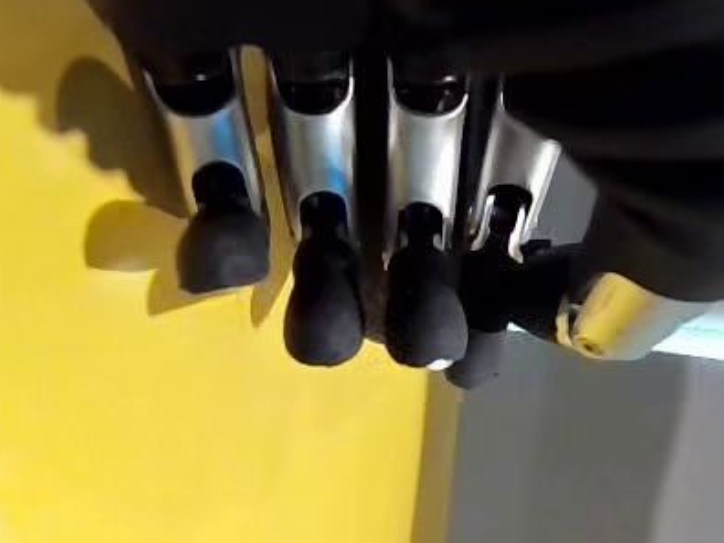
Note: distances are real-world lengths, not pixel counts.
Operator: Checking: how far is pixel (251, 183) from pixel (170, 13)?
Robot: 4.0 cm
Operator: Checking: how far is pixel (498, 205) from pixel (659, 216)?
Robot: 5.2 cm
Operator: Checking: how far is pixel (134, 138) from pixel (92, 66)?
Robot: 1.4 cm
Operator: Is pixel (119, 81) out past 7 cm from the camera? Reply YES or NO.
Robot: YES
